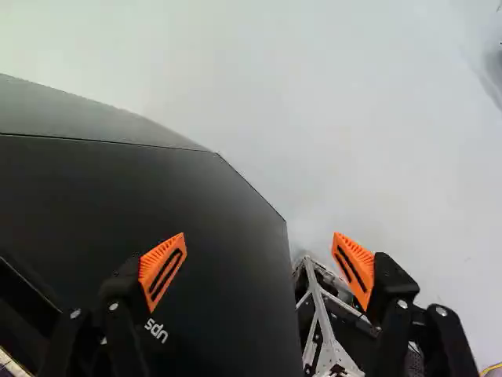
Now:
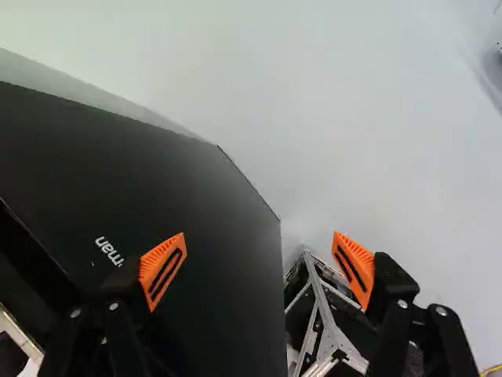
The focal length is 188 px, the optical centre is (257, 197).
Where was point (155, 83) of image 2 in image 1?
[152, 92]
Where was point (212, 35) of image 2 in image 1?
[207, 42]
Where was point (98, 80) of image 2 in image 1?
[95, 90]
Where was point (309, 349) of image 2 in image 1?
[309, 360]
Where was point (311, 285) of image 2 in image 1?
[310, 294]
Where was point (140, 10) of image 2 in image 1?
[133, 18]
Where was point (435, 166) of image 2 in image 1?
[436, 169]
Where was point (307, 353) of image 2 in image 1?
[307, 364]
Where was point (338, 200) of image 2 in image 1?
[338, 206]
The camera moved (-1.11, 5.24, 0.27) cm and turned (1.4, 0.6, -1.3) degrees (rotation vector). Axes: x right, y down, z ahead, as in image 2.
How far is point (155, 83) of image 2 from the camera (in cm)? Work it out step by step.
Match in image 1: (152, 92)
Lens distortion: small
Without the rotation = (152, 92) rotated by (-1.4, -0.6, 1.3) degrees = (153, 95)
Shift in y = 95 - 83 = 12 px
Pixels from centre = 95 - 197 = -102 px
Depth = (focal length * move down - pixels from centre * move ahead) / shift = (188 * 5.24 - (-102) * 0.27) / 12 = (985.12 - (-27.54)) / 12 = 1012.66 / 12 = 84.4 cm
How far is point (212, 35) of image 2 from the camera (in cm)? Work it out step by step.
Match in image 1: (207, 42)
Lens distortion: small
Without the rotation = (207, 42) rotated by (-1.4, -0.6, 1.3) degrees = (209, 48)
Shift in y = 48 - 35 = 13 px
Pixels from centre = 48 - 197 = -149 px
Depth = (focal length * move down - pixels from centre * move ahead) / shift = (188 * 5.24 - (-149) * 0.27) / 13 = (985.12 - (-40.23)) / 13 = 1025.35 / 13 = 78.9 cm
